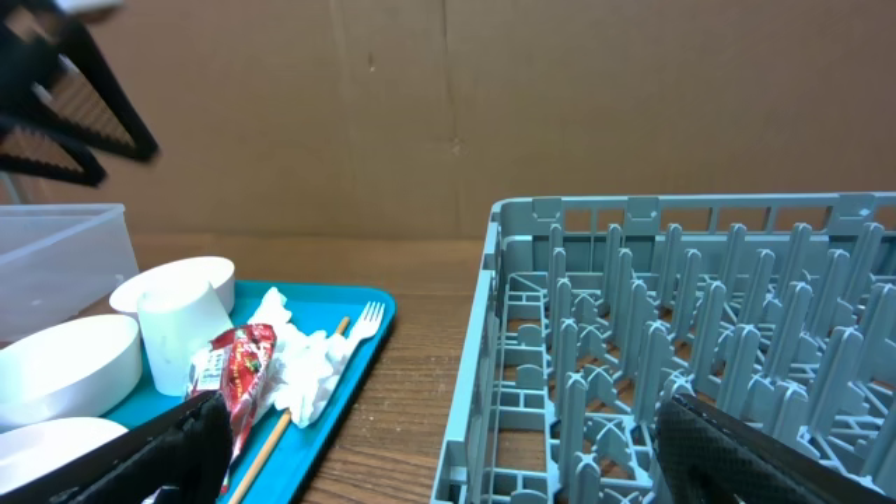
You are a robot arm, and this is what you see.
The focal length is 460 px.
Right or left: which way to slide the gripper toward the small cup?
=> Left for the small cup.
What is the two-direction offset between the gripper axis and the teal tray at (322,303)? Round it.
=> It's 5 inches to the left and 8 inches down in the gripper's frame.
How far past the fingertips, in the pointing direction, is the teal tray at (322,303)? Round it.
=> Roughly 14 inches.
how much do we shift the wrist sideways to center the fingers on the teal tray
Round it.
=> 5 inches to the left, approximately.
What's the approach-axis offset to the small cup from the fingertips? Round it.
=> The small cup: 9 inches.
